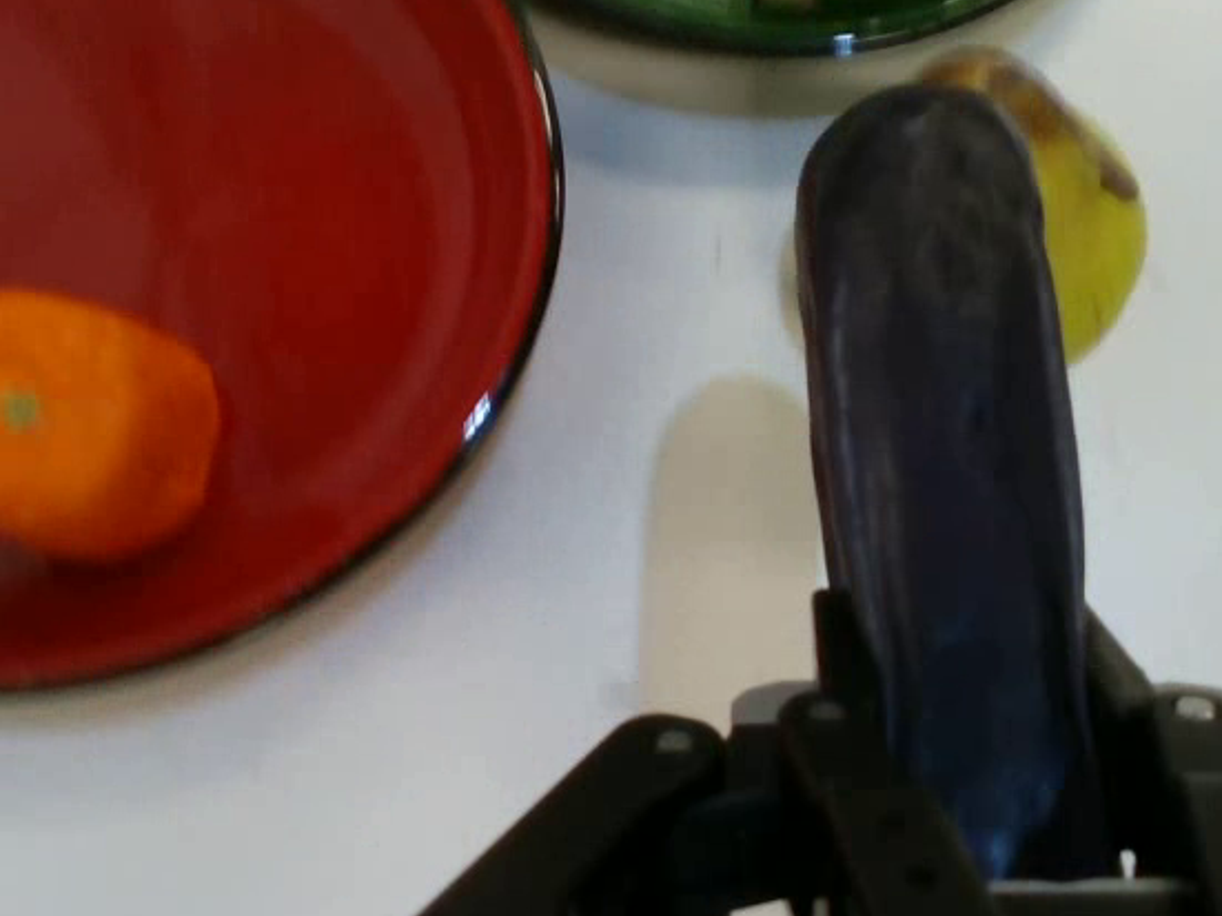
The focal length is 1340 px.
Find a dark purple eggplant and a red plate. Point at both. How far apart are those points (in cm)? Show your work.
Dark purple eggplant: pixel (939, 391), depth ≈ 16.7 cm
Red plate: pixel (278, 147), depth ≈ 36.0 cm
Difference across the image ≈ 16.1 cm
Depth difference = 36.0 - 16.7 = 19.3 cm
Straight-line distance = √(difference across the image² + depth difference²) = √(16.1² + 19.3²) = 25.1 cm
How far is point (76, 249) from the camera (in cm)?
35.1
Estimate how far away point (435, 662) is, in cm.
32.7
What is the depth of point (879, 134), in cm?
17.9
